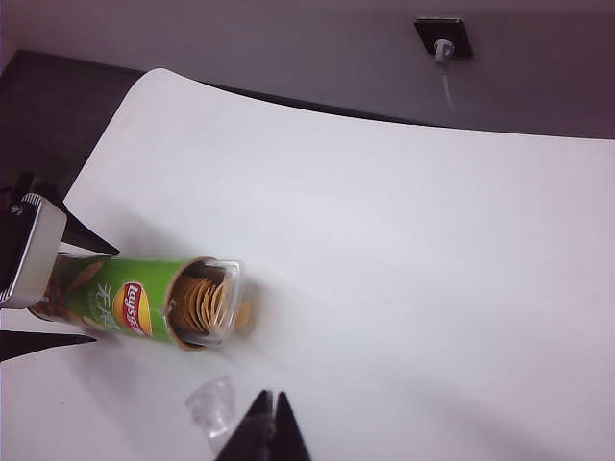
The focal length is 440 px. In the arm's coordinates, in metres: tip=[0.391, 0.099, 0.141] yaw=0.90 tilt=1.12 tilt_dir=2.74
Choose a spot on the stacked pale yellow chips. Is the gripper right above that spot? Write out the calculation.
Stacked pale yellow chips: at (204, 303)
Spot straight below the gripper: (465, 446)
Offset right in the image ≈ -0.158 m
Offset up in the image ≈ 0.089 m
Image right, in the arm's axes = (cos(yaw), sin(yaw)) = (cos(0.90), sin(0.90)) = (0.622, 0.783)
Image up, in the arm's axes = (-sin(yaw), cos(yaw)) = (-0.783, 0.622)
Move = offset right * image right + offset up * image up = -0.158 * (0.622, 0.783) + 0.089 * (-0.783, 0.622) = (-0.168, -0.068) m
Goal = tip + move = (0.391, 0.099) + (-0.168, -0.068) = (0.223, 0.031) m
Distance to move = sqrt((-0.168)^2 + (-0.068)^2) = 0.181 m
Lined up (within 0.02 m)? 0.181 >= 0.02, so no
